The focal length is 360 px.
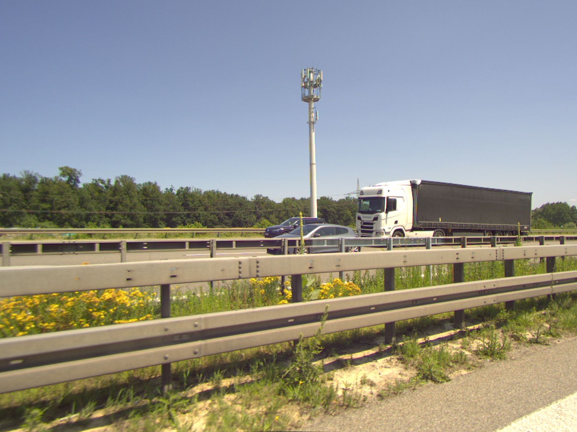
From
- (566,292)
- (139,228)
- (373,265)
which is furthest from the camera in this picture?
(139,228)

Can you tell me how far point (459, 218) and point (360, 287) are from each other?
21.3 meters

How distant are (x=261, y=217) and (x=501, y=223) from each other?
850 inches

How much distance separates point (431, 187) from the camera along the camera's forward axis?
22.9m

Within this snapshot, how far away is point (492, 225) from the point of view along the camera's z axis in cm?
2653

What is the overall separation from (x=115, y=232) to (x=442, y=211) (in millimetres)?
24223

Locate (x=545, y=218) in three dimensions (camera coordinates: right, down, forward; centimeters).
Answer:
(4692, 41, 6488)

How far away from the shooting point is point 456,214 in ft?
79.2

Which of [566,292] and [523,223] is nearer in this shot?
[566,292]

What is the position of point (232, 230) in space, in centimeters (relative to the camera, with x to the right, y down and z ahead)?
(-518, 124, 3258)

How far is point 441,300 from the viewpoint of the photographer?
13.9 feet

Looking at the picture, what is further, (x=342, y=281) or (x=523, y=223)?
(x=523, y=223)

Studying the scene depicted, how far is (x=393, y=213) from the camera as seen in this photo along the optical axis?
21.7m

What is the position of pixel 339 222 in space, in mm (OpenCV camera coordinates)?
(2190, 263, 15346)

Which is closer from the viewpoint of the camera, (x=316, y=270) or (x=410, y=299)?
(x=316, y=270)

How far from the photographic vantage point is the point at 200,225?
26901 mm

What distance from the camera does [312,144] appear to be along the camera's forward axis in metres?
78.6

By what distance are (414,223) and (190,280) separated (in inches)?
837

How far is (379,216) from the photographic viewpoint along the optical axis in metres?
22.6

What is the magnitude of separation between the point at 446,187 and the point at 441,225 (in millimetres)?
2549

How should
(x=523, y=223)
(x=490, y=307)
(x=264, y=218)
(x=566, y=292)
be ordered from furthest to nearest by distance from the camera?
(x=264, y=218) > (x=523, y=223) > (x=566, y=292) > (x=490, y=307)

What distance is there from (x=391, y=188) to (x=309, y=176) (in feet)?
185

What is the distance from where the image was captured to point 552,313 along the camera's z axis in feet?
18.1
